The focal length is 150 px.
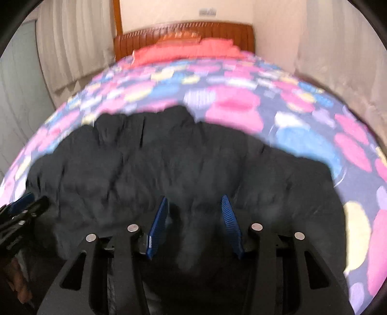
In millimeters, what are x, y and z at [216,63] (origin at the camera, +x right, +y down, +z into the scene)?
(118, -552, 690)

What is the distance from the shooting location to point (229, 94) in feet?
1.172

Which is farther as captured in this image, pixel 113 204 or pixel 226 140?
pixel 226 140

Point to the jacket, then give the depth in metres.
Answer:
(169, 160), 0.181 metres

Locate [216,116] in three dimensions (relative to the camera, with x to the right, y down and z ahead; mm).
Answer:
(41, -91, 283)

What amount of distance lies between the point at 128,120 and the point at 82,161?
0.379ft

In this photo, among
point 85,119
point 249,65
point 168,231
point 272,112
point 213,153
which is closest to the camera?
point 168,231

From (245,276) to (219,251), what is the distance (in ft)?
0.108

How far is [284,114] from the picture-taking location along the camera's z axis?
289 millimetres

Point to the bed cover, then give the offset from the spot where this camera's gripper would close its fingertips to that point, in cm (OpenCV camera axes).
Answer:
(302, 126), offset (23.3, -11.5, 12.5)

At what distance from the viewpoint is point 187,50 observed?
862mm

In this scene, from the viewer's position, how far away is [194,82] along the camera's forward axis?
0.444 metres

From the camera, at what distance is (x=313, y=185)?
0.422 feet

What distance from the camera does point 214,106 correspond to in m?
0.309

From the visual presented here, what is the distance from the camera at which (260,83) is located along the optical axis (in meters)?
0.438

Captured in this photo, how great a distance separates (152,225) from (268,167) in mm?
142

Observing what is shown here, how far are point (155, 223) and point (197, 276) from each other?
2.49 inches

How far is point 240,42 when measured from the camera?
1.077 metres

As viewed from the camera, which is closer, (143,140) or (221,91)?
(143,140)
